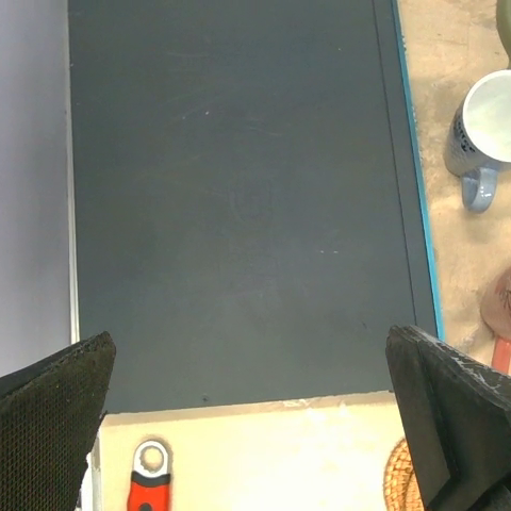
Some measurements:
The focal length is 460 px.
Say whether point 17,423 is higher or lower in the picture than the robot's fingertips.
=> Lower.
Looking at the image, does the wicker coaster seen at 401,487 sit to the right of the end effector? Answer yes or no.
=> Yes.
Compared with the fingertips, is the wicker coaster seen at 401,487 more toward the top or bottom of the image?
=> Bottom.
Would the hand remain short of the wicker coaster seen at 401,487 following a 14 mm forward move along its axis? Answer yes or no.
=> Yes.
